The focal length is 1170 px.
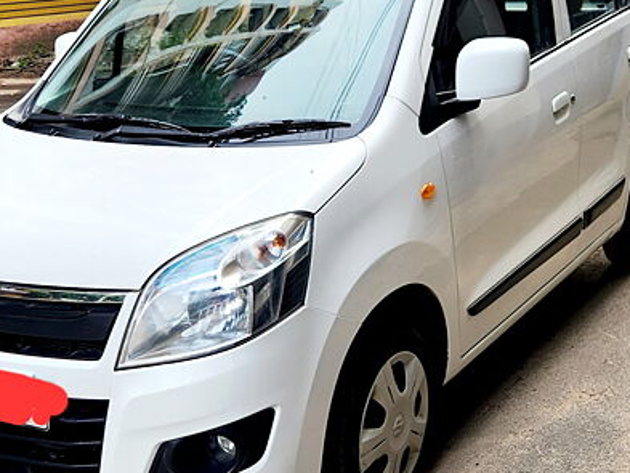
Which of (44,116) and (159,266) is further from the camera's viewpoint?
(44,116)

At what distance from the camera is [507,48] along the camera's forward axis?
11.8 feet

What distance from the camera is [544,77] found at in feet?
14.1

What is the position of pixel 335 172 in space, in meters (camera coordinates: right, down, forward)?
(0.06, -0.18, 3.21)

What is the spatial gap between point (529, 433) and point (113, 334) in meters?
1.83

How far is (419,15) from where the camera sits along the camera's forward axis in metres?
3.74

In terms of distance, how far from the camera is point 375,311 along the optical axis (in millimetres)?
3238

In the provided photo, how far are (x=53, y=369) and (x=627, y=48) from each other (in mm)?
3273

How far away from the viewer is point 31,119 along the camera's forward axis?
12.8 ft

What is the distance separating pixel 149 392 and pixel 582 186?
2432 millimetres

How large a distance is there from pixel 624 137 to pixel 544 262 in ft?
3.42

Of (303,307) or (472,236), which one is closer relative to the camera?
(303,307)

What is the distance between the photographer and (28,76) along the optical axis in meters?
13.6

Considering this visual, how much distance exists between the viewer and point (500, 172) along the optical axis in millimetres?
3931

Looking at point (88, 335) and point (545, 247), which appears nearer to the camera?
point (88, 335)

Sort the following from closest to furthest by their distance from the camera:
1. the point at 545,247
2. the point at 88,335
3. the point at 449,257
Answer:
the point at 88,335, the point at 449,257, the point at 545,247

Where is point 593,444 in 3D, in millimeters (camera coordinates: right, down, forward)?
(946, 707, 4011)

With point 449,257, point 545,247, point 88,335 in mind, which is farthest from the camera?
point 545,247

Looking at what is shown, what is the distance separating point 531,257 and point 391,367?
107 cm

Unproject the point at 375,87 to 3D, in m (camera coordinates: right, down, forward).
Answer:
(0.19, -0.45, 3.56)

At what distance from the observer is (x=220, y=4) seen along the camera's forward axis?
413cm

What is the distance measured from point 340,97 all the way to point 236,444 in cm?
119

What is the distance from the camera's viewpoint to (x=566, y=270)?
4.67 metres
